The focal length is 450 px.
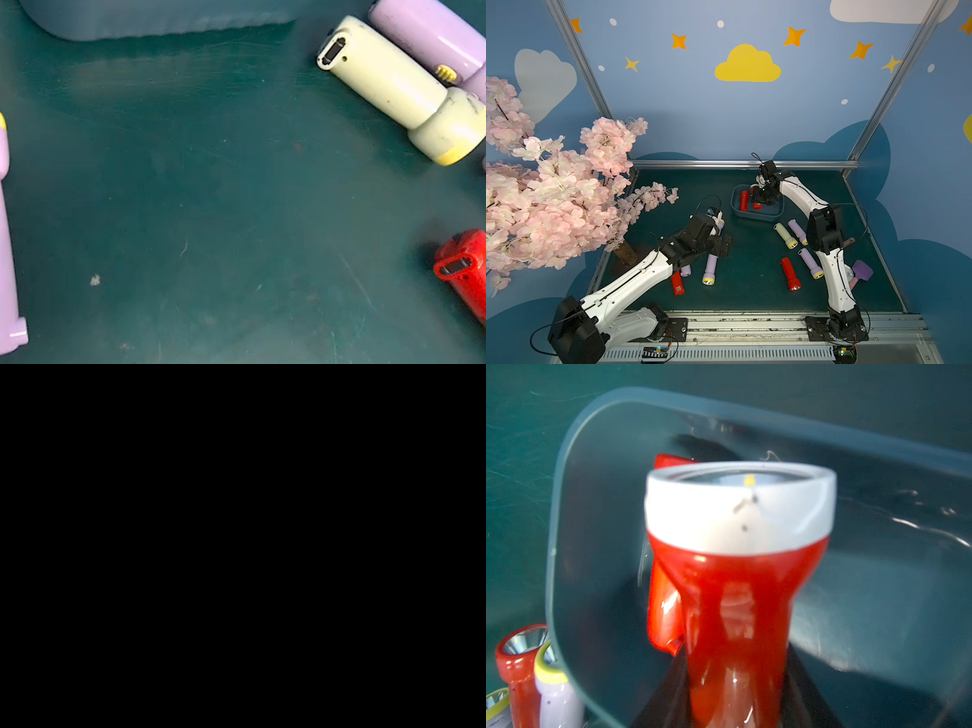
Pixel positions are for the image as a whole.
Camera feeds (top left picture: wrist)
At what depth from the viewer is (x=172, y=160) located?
279mm

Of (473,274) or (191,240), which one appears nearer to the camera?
(191,240)

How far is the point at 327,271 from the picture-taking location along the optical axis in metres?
0.303

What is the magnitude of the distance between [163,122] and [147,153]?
0.023 meters

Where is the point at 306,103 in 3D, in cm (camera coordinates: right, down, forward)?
(4.1, -5.2, 33.4)

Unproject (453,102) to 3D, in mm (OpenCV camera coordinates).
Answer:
(135, -50, 334)

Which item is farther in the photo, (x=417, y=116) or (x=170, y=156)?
(x=417, y=116)

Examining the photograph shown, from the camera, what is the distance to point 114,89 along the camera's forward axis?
276 mm

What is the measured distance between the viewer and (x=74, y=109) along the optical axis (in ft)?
0.860

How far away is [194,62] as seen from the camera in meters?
0.306

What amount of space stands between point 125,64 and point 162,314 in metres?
0.149

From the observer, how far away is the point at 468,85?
1.217 feet

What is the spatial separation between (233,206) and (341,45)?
130mm

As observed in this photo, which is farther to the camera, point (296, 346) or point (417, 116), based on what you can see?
point (417, 116)

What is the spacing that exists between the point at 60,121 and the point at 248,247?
0.137m

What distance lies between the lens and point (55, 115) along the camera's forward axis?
0.841 ft

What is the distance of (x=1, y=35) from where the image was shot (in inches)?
10.03

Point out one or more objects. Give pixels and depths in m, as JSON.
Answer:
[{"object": "lilac neighbour", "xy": [446, 35], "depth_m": 0.363}, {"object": "pale yellow flashlight", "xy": [398, 90], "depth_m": 0.335}]
